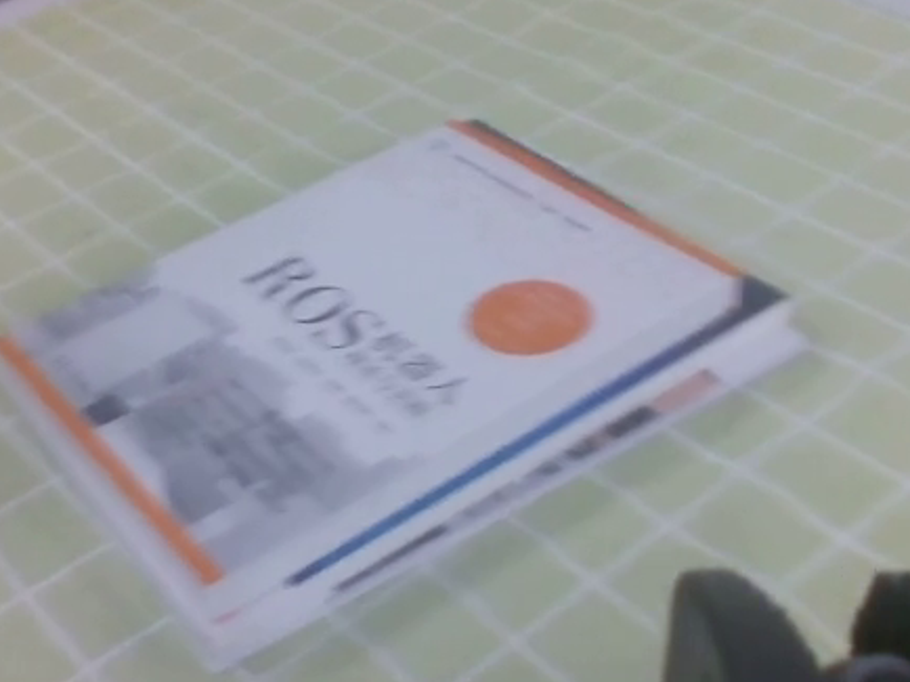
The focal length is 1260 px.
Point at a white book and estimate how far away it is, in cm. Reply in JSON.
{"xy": [319, 378], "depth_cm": 50.5}
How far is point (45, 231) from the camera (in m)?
0.671
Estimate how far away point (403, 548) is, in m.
0.476
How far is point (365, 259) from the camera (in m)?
0.562
